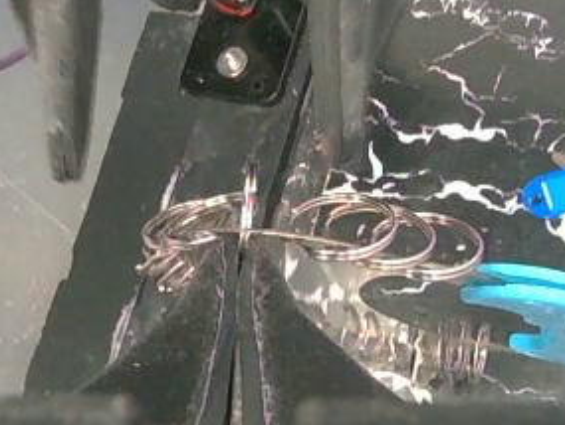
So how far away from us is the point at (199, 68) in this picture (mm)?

492mm

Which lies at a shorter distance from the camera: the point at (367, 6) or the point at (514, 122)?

the point at (367, 6)

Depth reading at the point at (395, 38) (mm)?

456mm

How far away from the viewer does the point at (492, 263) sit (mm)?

400mm

